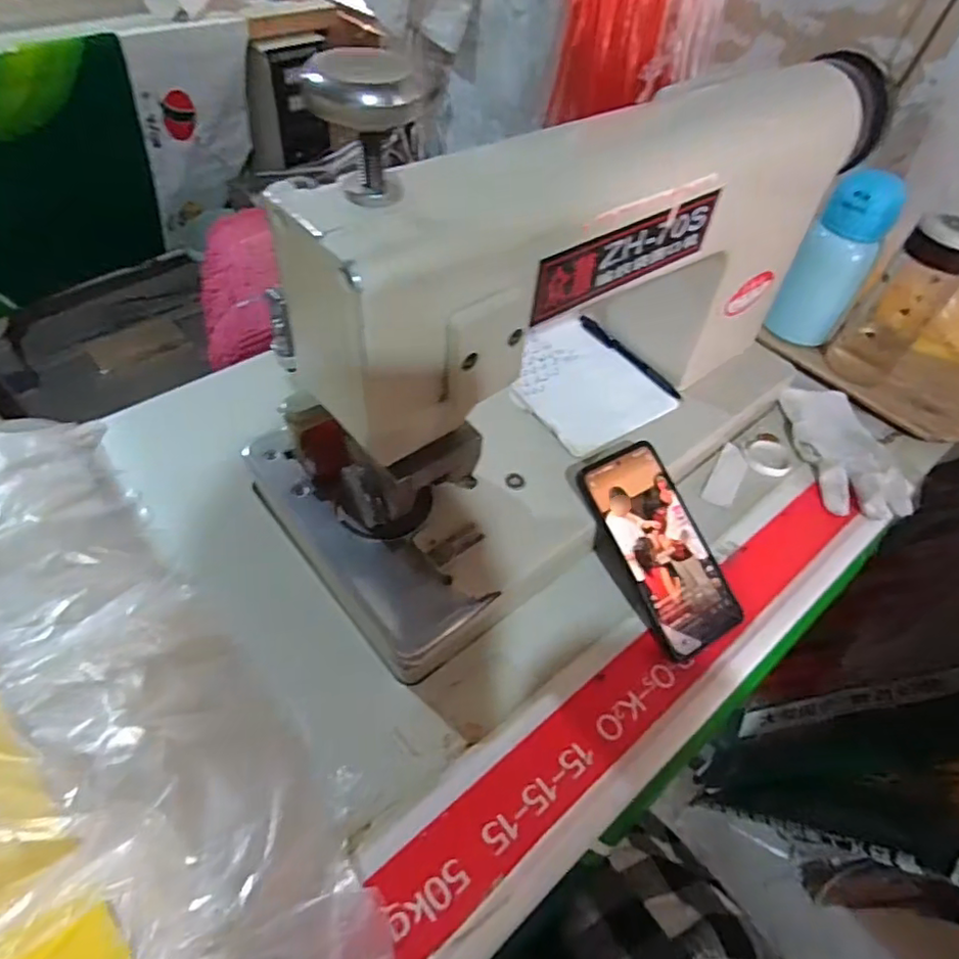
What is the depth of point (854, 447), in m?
0.600
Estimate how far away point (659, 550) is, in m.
0.481
